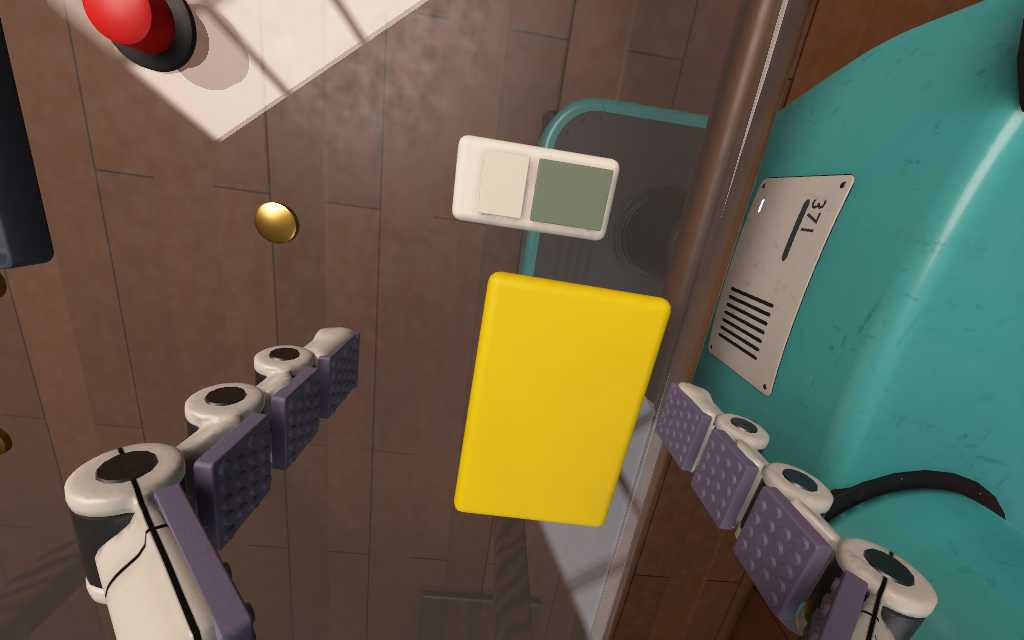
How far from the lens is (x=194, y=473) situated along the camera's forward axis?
0.073 m

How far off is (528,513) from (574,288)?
0.206 metres

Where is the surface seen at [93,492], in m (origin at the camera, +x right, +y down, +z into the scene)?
(-0.066, 0.027, 0.062)

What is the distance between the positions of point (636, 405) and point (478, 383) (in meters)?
0.128

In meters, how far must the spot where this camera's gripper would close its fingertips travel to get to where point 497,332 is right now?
0.142

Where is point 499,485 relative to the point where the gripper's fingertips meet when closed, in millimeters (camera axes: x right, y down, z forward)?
(-12, 118, 186)

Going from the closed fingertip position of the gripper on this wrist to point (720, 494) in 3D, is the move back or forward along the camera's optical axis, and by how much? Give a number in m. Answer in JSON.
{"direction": "back", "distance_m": 0.036}

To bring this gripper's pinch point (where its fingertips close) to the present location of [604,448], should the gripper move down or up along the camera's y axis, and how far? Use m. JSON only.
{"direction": "down", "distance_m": 0.083}

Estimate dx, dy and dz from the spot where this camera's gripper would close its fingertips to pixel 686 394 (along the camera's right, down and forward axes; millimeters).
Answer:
(61, 3, -9)

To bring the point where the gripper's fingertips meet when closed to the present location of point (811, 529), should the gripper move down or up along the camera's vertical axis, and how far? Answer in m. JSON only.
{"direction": "down", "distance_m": 0.022}

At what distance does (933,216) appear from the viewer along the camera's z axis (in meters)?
0.219

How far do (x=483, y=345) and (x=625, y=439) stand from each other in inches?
5.65

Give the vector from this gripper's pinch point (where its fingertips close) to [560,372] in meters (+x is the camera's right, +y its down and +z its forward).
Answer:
(0.036, 0.017, 0.153)

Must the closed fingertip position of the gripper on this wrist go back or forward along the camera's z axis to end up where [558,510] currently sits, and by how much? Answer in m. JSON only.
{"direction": "forward", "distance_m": 0.196}

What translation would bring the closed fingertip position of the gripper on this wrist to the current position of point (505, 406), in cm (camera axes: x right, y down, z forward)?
(-0.6, 4.5, 16.1)

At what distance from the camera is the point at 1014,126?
19.7cm

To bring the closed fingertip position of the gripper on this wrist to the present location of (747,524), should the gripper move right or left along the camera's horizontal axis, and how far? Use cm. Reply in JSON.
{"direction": "right", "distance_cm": 5.9}

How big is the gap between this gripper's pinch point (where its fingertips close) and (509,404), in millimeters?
167

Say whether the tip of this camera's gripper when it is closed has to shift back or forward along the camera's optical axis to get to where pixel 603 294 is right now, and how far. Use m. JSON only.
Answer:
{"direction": "forward", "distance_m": 0.137}

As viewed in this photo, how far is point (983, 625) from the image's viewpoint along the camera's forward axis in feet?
0.634
